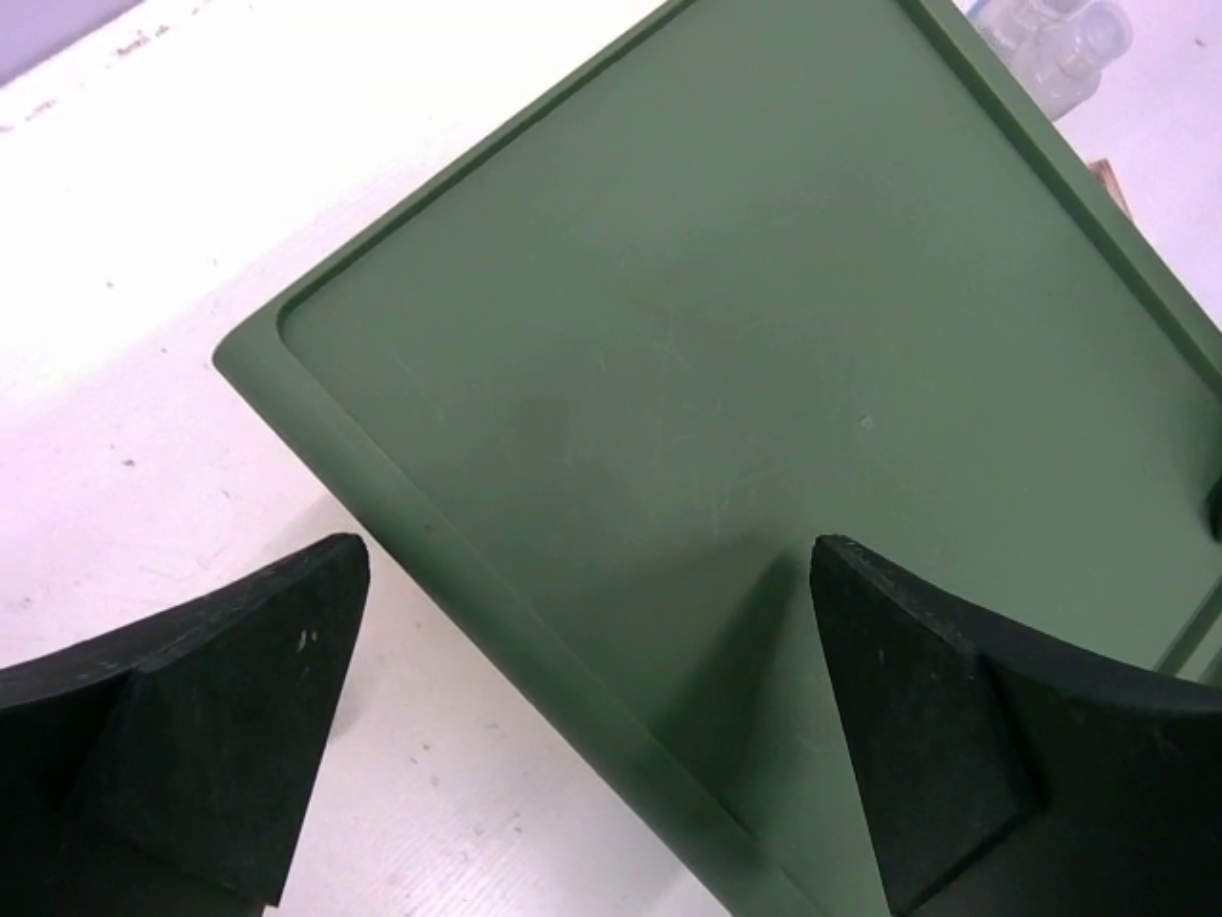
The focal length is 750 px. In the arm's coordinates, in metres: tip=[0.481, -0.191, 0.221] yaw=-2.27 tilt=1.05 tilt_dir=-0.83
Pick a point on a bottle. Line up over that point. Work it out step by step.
Bottle: pixel (1058, 65)
Where the gripper would land: (586, 550)
Offset right in the image: about 0.240 m
Offset up in the image: about 0.226 m
Image right, in the arm's axes = (cos(yaw), sin(yaw)) = (cos(-2.27), sin(-2.27)) = (-0.644, -0.765)
Image up, in the arm's axes = (-sin(yaw), cos(yaw)) = (0.765, -0.644)
Move = offset right * image right + offset up * image up = 0.240 * (-0.644, -0.765) + 0.226 * (0.765, -0.644) = (0.018, -0.329) m
Target = tip + move = (0.481, -0.191) + (0.018, -0.329) = (0.499, -0.520) m
Length of the move = sqrt(0.018^2 + (-0.329)^2) = 0.329 m
Already lined up (within 0.02 m)? 0.329 >= 0.02, so no
